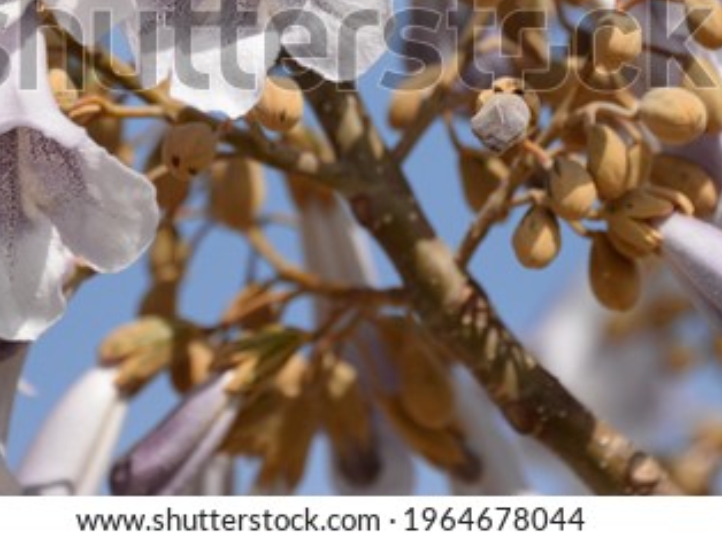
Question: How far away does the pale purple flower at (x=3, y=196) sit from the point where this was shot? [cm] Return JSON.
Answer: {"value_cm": 42.3}

